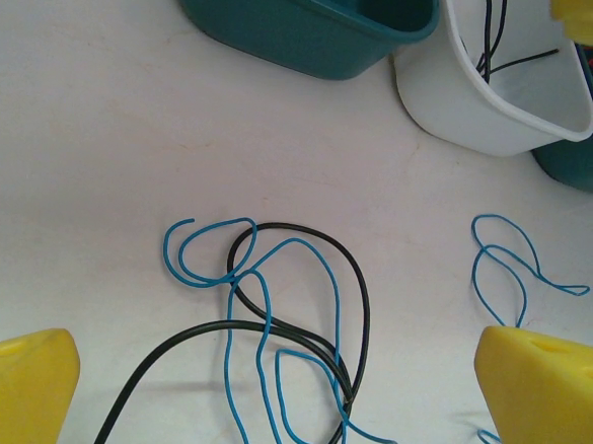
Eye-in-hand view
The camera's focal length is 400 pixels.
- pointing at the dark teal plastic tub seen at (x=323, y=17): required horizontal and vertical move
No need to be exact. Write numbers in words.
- Right by twenty-five millimetres / up by sixty-eight millimetres
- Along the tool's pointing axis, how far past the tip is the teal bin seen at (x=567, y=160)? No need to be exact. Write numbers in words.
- Two hundred sixty millimetres
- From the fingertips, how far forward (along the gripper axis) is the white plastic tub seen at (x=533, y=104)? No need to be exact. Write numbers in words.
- Two hundred eighty-two millimetres
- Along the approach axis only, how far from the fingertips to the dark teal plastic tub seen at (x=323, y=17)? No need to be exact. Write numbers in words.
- One hundred fifty-four millimetres
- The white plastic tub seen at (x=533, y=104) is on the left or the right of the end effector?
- Right
